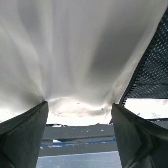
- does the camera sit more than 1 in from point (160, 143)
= Yep.
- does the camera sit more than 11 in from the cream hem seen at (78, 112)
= Nope.
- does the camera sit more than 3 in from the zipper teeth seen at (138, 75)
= Yep.
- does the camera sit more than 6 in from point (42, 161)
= Yep.
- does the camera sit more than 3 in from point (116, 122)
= Yep.
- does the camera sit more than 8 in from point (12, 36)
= Nope.
